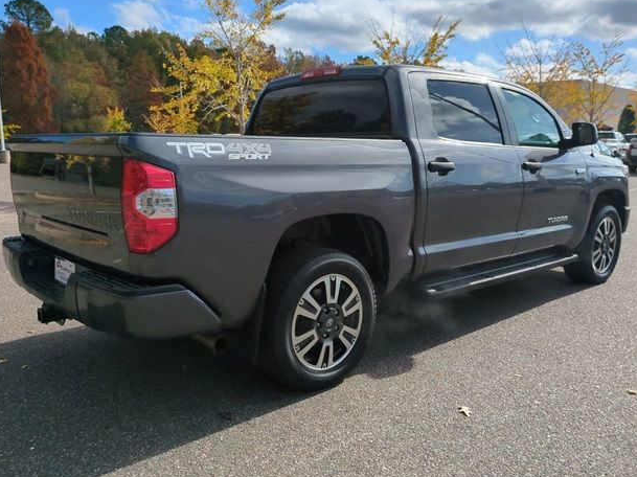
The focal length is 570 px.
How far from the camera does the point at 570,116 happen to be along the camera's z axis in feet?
89.8

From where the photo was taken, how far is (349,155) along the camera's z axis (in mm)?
3344

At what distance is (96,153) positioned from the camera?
2.76 meters

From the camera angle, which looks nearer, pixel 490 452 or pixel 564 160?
pixel 490 452

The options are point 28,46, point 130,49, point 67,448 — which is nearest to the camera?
point 67,448

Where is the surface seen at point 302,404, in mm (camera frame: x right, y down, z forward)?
(-89, 942, 3226)

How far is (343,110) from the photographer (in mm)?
4167

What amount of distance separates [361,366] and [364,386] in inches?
12.2

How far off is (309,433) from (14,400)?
1.71 metres

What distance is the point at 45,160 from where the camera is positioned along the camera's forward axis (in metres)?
3.22

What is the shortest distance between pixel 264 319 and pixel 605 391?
2.09m

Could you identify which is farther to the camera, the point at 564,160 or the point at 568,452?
the point at 564,160

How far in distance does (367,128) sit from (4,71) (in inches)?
2509

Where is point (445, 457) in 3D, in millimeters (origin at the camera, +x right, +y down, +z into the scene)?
(597, 1035, 2685)

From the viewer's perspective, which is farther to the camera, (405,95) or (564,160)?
(564,160)

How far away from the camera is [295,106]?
456 centimetres

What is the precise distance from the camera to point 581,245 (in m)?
5.67

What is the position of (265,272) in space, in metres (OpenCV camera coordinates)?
(-0.28, 0.18, 3.01)

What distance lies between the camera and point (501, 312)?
4965 mm

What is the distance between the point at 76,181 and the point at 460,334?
295 cm

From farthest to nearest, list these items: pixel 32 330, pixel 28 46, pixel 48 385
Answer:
pixel 28 46 → pixel 32 330 → pixel 48 385

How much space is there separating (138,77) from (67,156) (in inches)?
2731

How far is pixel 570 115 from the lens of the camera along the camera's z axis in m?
27.3
